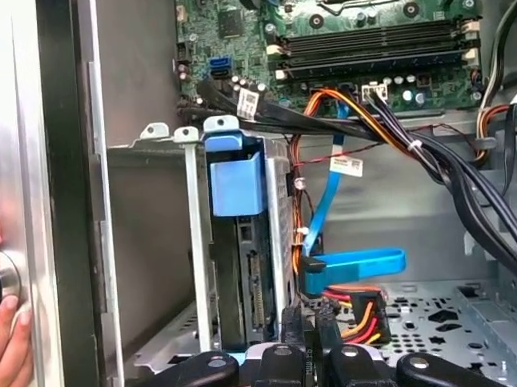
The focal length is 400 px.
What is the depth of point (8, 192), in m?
0.388
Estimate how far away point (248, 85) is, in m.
0.330
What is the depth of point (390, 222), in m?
0.334
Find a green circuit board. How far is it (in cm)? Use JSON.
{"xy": [215, 26], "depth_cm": 33.5}
